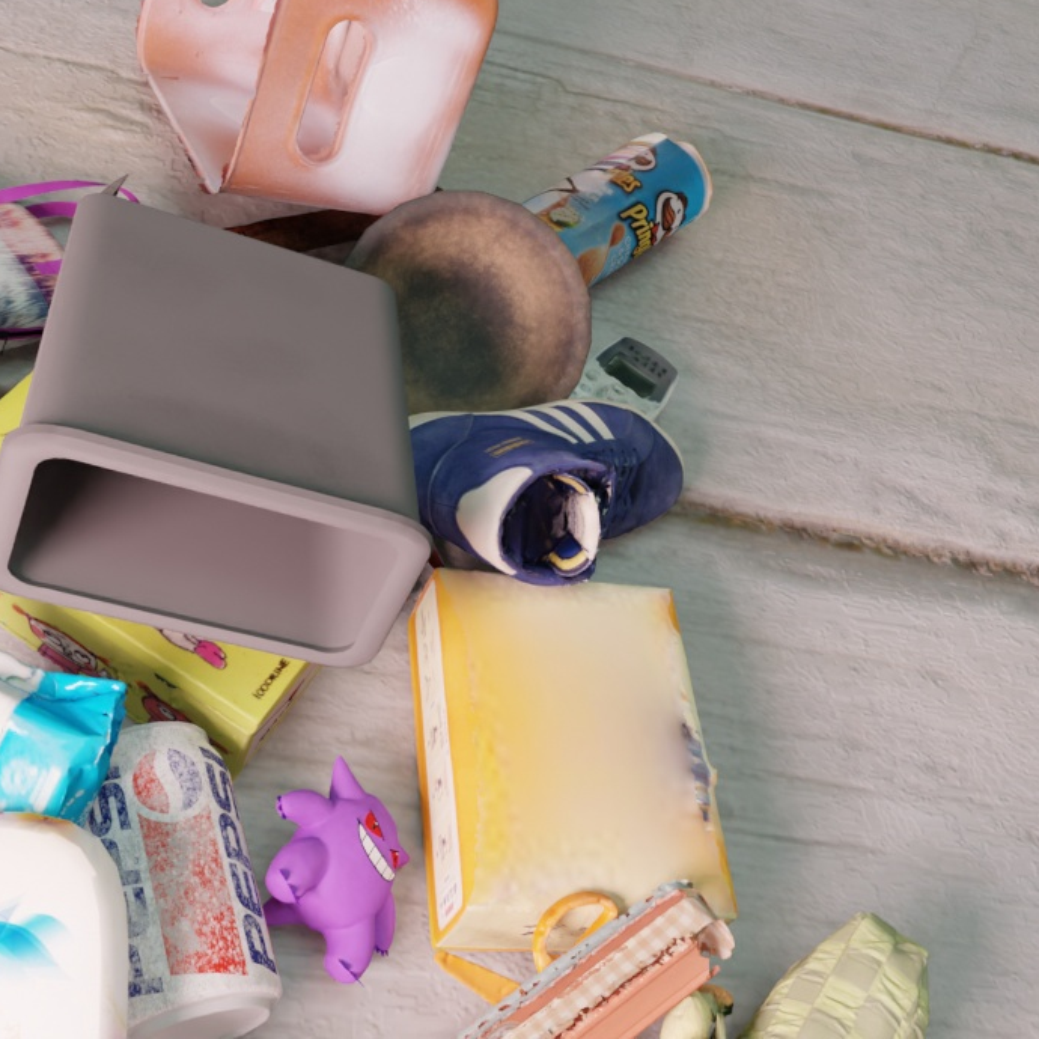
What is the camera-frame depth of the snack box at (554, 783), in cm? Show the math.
Edges: (496, 575), (496, 951)
Physical size across the line of sight ≈ 20.0 cm
Apparent size = 951 - 575 = 376 px
Focal length ≈ 1380 px
Depth = focal length · physical size / apparent size = 1380 · 20.0 / 376 = 73.4 cm
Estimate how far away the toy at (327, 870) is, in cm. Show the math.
Edges: (338, 757), (340, 983)
Physical size across the line of sight ≈ 11.1 cm
Apparent size = √((340 - 338)² + (983 - 757)²) = 226 px
Depth = focal length · physical size / apparent size = 1380 · 11.1 / 226 = 67.8 cm
